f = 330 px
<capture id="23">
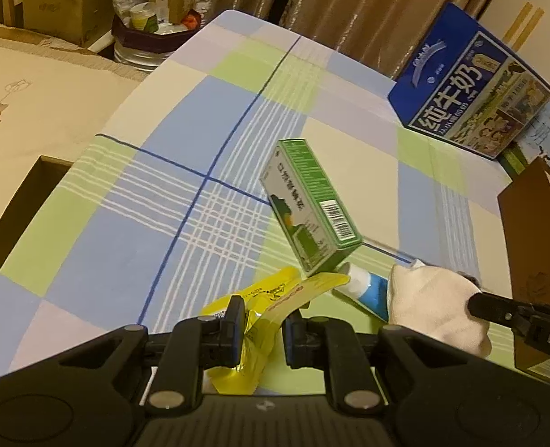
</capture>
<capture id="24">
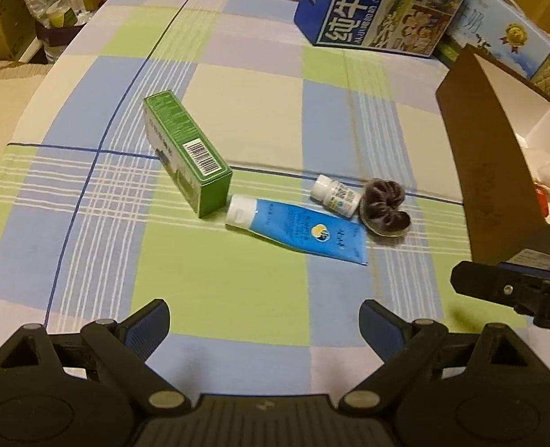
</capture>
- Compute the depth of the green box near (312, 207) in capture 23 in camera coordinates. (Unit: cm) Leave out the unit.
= 27.5
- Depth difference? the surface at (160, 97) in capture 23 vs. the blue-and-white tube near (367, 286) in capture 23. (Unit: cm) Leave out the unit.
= 7.8
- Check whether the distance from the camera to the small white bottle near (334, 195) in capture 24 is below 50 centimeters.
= yes
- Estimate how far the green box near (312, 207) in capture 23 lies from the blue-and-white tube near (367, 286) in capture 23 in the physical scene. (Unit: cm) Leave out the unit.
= 8.6
